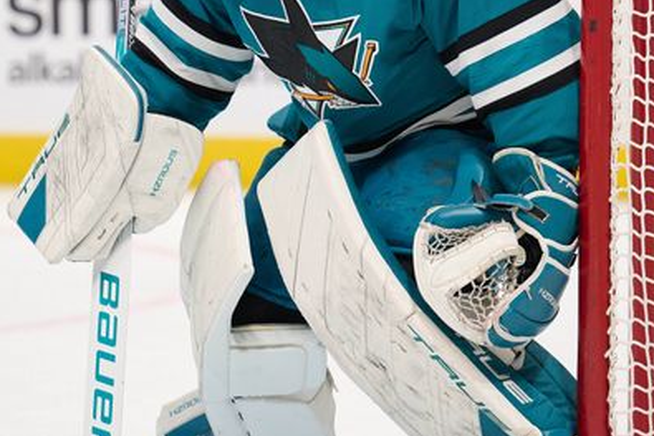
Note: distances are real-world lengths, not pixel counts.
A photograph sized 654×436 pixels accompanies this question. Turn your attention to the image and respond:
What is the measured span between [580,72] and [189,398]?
966mm

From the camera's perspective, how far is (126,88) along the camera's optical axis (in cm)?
427

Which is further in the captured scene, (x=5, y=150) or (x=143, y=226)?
(x=5, y=150)

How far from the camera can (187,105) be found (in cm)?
480

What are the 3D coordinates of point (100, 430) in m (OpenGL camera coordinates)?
(-0.26, -0.24, -4.38)

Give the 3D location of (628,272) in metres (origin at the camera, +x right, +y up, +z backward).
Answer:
(0.32, -0.06, -4.08)

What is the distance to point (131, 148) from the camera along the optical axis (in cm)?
429

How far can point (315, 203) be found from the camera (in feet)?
13.5

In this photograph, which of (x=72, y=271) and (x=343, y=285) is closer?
(x=343, y=285)

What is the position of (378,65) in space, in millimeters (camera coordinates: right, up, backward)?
(57, 169, -4290)

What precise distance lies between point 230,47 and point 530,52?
0.74 metres

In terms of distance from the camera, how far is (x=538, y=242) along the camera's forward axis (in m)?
3.97

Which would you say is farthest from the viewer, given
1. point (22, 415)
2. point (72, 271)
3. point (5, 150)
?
point (5, 150)

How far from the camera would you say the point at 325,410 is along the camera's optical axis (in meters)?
4.59

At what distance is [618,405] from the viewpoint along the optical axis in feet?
13.6

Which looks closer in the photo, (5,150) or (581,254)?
(581,254)

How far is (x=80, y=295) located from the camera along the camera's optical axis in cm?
840

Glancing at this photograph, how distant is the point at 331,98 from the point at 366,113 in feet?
0.14

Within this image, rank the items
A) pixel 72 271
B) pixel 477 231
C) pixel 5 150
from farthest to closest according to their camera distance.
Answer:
pixel 5 150, pixel 72 271, pixel 477 231

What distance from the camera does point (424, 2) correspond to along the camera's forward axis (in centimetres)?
417

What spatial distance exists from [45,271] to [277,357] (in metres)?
4.70

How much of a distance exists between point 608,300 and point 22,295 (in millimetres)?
4495

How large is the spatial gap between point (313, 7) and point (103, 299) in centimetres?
43
